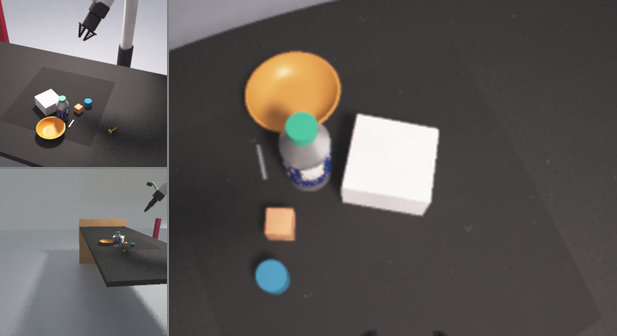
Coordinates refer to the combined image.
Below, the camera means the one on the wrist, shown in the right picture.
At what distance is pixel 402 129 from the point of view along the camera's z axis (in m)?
0.47

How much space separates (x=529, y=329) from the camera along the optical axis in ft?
1.45

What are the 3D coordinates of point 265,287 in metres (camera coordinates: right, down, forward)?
(-0.131, 0.119, 0.406)

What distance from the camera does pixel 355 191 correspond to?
17.35 inches

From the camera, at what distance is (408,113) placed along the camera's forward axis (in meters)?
0.53

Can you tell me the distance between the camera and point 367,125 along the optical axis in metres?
0.46

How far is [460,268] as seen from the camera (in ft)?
1.52

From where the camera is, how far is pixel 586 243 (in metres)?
0.49

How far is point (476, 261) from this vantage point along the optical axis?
1.533 feet
